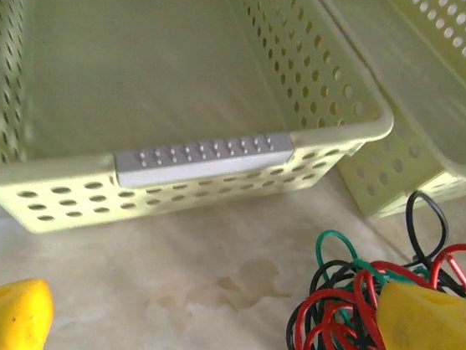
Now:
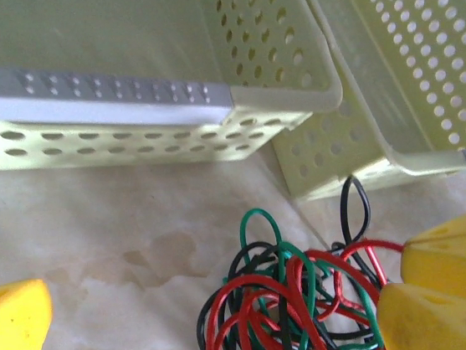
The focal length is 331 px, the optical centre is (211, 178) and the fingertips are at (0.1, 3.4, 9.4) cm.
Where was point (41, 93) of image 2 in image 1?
[151, 164]
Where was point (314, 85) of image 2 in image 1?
[366, 114]
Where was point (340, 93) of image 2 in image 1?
[390, 119]
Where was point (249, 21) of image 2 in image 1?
[299, 64]
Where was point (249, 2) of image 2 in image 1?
[297, 48]
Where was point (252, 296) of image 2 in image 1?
[332, 308]
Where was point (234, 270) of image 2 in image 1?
[314, 288]
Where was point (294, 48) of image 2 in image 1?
[343, 82]
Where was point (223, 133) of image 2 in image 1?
[289, 168]
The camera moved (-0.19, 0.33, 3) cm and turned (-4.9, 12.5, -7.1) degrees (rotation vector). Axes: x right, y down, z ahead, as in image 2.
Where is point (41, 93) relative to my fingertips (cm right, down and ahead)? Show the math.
Same point in image 1: (151, 164)
Lens distortion: small
With the camera's turn undone = (151, 164) rotated by (4.9, -12.5, 7.1) degrees = (76, 121)
Shift in x = 76 - 41 = 35 px
Pixels from centre = 76 - 211 = -135 px
Depth = (focal length * move right - pixels from centre * move ahead) / shift = (331 * (-0.19) - (-135) * 3) / 35 = (-62.89 - (-405)) / 35 = 342.11 / 35 = 9.8 cm
Right of the camera = (x - centre x) * depth / focal length = (41 - 211) * 9.8 / 331 = -5.0 cm
Down from the camera = (y - centre y) * depth / focal length = (93 - 178) * 9.8 / 331 = -2.5 cm
From the fingertips = (right, down, depth) - fingertips = (-5.0, -2.5, 9.8) - (0.1, 3.4, 9.4) = (-5.1, -5.9, 0.4) cm
Would closing now pinch that exact spot? no
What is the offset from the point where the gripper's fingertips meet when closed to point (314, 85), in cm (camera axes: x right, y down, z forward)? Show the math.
Same point in image 1: (366, 114)
Lens distortion: small
With the camera's turn undone = (366, 114) rotated by (4.9, -12.5, 7.1) degrees = (295, 104)
Shift in x = 295 - 314 = -19 px
Pixels from centre = 295 - 211 = 84 px
Depth = (focal length * move right - pixels from centre * move ahead) / shift = (331 * (-0.19) - 84 * 3) / (-19) = (-62.89 - 252) / (-19) = -314.89 / (-19) = 16.6 cm
Right of the camera = (x - centre x) * depth / focal length = (314 - 211) * 16.6 / 331 = 5.2 cm
Down from the camera = (y - centre y) * depth / focal length = (85 - 178) * 16.6 / 331 = -4.7 cm
From the fingertips = (right, down, depth) - fingertips = (5.2, -4.7, 16.6) - (0.1, 3.4, 9.4) = (5.1, -8.1, 7.2) cm
Would closing now pinch that exact spot? no
